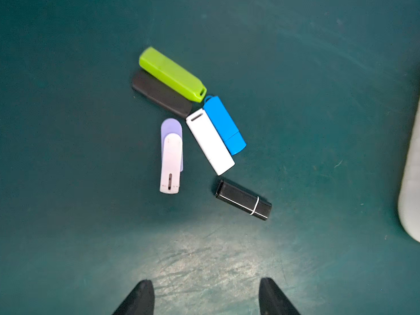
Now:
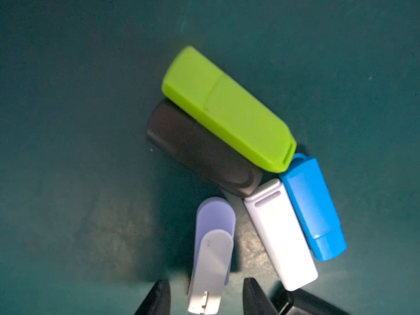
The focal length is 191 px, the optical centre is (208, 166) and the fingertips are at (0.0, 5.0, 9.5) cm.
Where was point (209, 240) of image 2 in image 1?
[168, 139]
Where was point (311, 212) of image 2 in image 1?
[221, 124]
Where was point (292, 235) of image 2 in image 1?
[214, 138]
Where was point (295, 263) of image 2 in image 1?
[219, 155]
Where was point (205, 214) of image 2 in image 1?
[165, 125]
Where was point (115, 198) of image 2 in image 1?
[116, 122]
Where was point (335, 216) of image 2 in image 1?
[235, 126]
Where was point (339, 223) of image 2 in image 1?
[238, 130]
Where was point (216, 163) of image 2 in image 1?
[168, 96]
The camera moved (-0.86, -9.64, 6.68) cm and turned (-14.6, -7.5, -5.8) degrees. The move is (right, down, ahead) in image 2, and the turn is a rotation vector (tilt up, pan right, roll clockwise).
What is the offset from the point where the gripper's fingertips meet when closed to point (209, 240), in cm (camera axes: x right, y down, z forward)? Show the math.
Same point in image 1: (168, 139)
Lens distortion: small
Without the rotation = (168, 139) rotated by (14.6, 7.5, 5.8) degrees = (197, 84)
Shift in y = 84 - 240 = -156 px
Pixels from centre = 84 - 166 = -82 px
Depth = (focal length × move down - pixels from centre × move ahead) / shift = (191 × (-9.64) - (-82) × 6.68) / (-156) = (-1841.24 - (-547.76)) / (-156) = -1293.48 / (-156) = 8.3 cm
Right of the camera ≈ 0.1 cm
Down from the camera ≈ 3.0 cm
Offset = (right, down, depth) - fingertips = (0.1, 3.0, 8.3) - (0.0, 5.0, 9.5) = (0.1, -2.0, -1.2) cm
Would closing now pinch that exact spot? no
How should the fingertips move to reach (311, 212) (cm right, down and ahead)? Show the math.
Same point in image 1: (221, 124)
Lens distortion: small
Without the rotation = (221, 124) rotated by (14.6, 7.5, 5.8) degrees = (256, 70)
Shift in y = 70 - 212 = -142 px
Pixels from centre = 70 - 166 = -96 px
Depth = (focal length × move down - pixels from centre × move ahead) / shift = (191 × (-9.64) - (-96) × 6.68) / (-142) = (-1841.24 - (-641.28)) / (-142) = -1199.96 / (-142) = 8.5 cm
Right of the camera = (x - centre x) × depth / focal length = (311 - 208) × 8.5 / 191 = 4.6 cm
Down from the camera = (y - centre y) × depth / focal length = (212 - 166) × 8.5 / 191 = 2.0 cm
Offset = (right, down, depth) - fingertips = (4.6, 2.0, 8.5) - (0.0, 5.0, 9.5) = (4.6, -3.0, -1.0) cm
Would closing now pinch that exact spot? no
